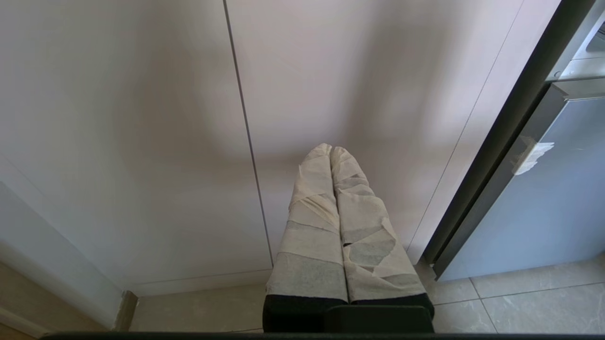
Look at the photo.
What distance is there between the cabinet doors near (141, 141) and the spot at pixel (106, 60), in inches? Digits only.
6.2
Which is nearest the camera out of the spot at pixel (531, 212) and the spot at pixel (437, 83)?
spot at pixel (437, 83)
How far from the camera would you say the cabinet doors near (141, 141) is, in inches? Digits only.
22.5
